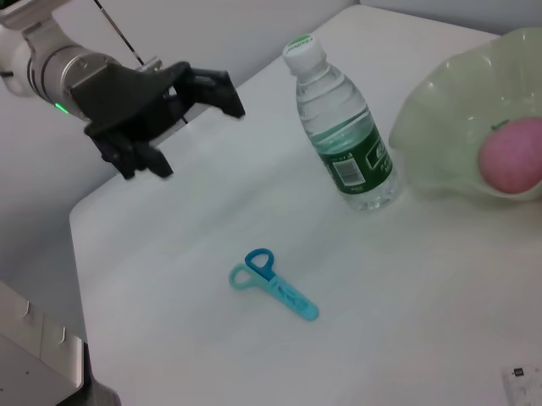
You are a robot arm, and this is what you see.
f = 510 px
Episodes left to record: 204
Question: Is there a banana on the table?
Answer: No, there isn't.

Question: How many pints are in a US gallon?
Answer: There are 8 pints in a US gallon.

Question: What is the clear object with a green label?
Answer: It is a plastic water bottle.

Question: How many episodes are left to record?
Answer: 204 episodes.

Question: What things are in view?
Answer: Scissors, a bottle, a bowl with a pink fruit, a table and a robot gripper.

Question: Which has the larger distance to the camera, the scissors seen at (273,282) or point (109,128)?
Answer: scissors seen at (273,282)

